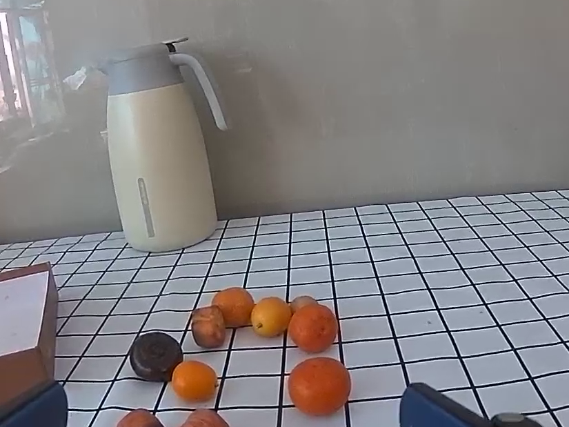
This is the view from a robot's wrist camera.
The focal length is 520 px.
Is the dark round fruit seen at 154,355 narrow enough relative to a 7.1 centimetres gripper opening? Write 1 for yes and 0 for no.
1

Would a finger opening of 2 centimetres be too small for the round orange seen at 318,386? Write 1 for yes and 0 for no.
1

Locate the round orange seen at 318,386 first; is the dark round fruit seen at 154,355 on its left or right side in the image?
Left.

If the robot picked up the dark round fruit seen at 154,355 and set it down at the cream thermos jug, would the object move farther from the camera or closer to the camera?
Farther.

